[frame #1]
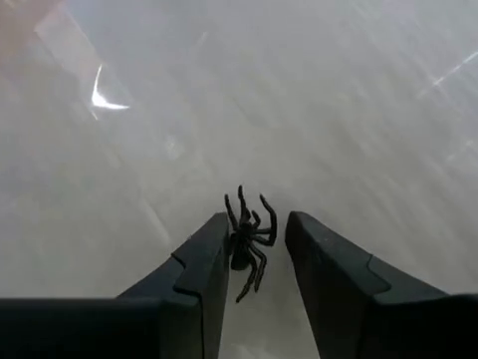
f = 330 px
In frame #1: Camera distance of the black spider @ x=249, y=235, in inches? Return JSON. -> {"result_in": 4.2}
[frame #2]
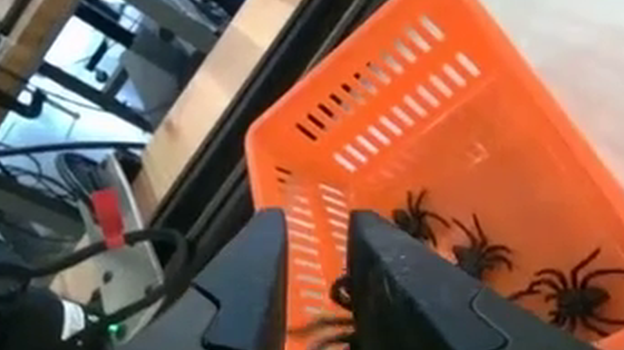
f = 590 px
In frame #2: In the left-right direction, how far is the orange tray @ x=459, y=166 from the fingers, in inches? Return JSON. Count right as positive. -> {"right_in": 2.6}
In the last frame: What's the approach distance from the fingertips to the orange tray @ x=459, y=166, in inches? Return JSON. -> {"result_in": 4.9}
